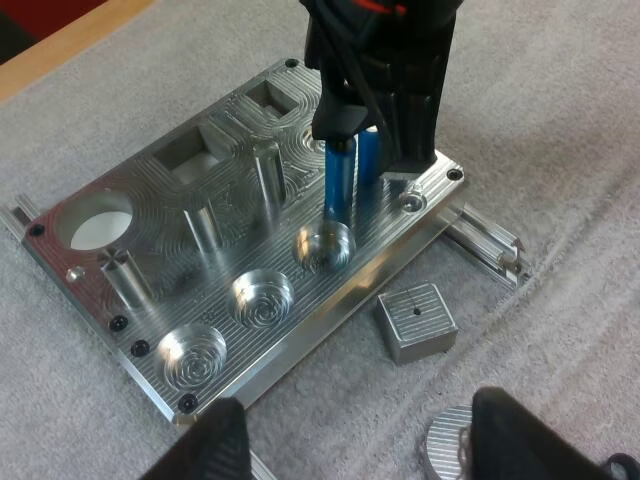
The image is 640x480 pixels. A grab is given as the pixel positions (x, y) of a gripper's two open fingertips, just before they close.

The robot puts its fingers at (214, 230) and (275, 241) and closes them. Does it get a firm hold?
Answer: No

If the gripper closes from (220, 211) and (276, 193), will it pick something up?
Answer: No

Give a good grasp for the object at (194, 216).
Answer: [[176, 243], [235, 223]]

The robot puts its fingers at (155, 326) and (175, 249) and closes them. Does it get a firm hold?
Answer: No

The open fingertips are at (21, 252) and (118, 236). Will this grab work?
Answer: No

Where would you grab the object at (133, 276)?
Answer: [[99, 303], [160, 267]]

